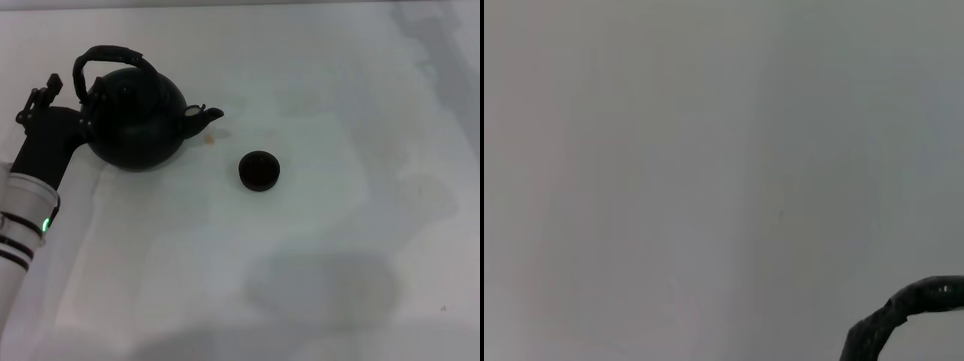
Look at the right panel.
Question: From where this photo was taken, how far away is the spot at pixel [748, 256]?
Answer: 17.0 inches

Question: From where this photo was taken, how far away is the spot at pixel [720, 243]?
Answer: 16.9 inches

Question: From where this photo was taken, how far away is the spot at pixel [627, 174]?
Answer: 16.4 inches

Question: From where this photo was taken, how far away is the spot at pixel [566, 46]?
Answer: 15.9 inches

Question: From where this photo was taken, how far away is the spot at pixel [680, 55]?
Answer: 16.3 inches

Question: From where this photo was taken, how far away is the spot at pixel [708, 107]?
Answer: 16.6 inches

